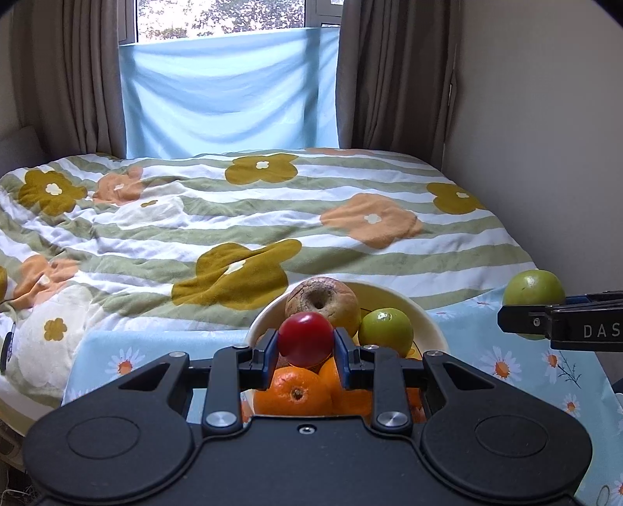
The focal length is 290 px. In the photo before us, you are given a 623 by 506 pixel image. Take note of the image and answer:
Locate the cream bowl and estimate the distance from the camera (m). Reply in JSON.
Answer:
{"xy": [430, 321], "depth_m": 0.278}

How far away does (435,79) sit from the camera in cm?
105.6

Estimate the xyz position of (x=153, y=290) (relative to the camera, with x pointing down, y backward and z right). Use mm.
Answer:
(47, -587, -342)

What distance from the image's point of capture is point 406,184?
98.3 centimetres

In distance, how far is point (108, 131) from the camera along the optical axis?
3.578 ft

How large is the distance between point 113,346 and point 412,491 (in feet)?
1.13

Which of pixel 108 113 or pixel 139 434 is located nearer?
pixel 139 434

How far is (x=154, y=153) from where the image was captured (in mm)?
1306

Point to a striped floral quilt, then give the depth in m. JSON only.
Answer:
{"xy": [273, 218], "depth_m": 0.790}

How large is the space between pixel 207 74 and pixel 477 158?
1.30 metres

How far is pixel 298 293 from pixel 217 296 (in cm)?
34.0

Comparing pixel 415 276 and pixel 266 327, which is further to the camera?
pixel 415 276

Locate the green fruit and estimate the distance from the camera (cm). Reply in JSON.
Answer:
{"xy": [534, 290], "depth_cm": 15.0}

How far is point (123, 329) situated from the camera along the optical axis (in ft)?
1.65

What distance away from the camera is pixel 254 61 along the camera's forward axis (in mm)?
1104

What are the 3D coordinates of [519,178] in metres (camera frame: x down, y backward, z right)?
(-0.332, -0.811, 0.777)

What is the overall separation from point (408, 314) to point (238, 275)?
395 mm

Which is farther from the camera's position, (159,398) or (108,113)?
(108,113)

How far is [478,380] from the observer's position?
0.08 metres

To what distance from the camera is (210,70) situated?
43.06 inches

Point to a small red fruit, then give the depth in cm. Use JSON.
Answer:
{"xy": [307, 338], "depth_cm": 13.3}
